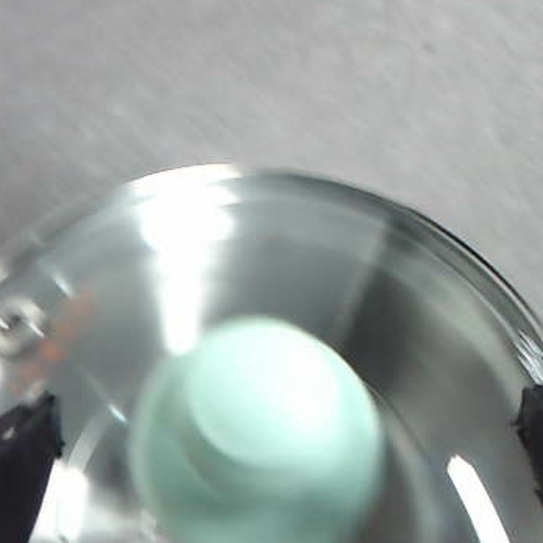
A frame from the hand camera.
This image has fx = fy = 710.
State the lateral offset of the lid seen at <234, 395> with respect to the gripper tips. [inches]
Left 0.4 inches
